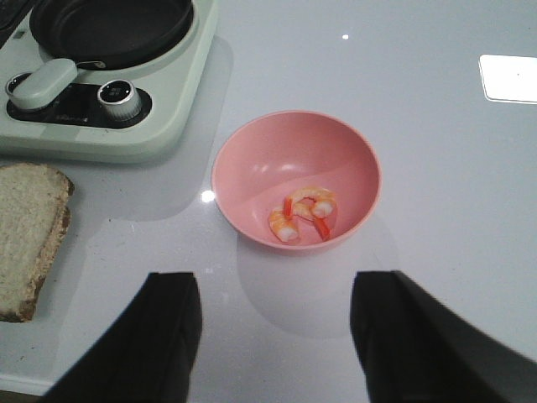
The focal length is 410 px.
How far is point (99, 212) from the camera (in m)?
0.385
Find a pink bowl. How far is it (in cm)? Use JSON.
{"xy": [284, 151], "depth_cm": 37.4}
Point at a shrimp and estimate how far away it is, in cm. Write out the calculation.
Pixel: (284, 228)
Edge pixels: (270, 213), (294, 238)
Size in the image = √((294 - 270)² + (238 - 213)²) = 35 px
Actual size ≈ 3.0 cm
Distance from the camera = focal length · actual size / size in the image = 410 · 3.0 / 35 = 35.1 cm
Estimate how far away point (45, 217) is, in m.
0.341
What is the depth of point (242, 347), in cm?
31.4
